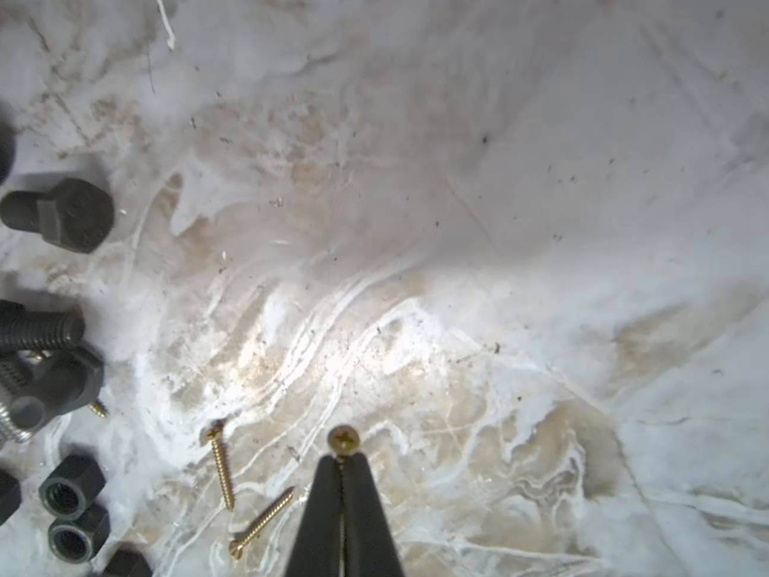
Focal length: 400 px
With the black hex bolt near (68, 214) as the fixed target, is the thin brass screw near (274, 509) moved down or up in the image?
Up
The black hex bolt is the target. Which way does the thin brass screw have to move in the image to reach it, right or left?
Left
